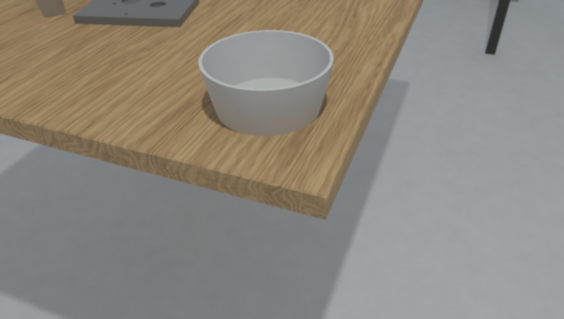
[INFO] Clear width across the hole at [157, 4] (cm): 2.6
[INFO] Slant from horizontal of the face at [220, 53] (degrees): 80
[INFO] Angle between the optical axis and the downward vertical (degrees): 52
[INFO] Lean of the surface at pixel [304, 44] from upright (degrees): 9
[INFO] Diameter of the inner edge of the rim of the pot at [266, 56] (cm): 13.2
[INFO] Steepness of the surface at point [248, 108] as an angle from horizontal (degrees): 79
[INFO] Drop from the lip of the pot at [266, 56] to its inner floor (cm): 5.4
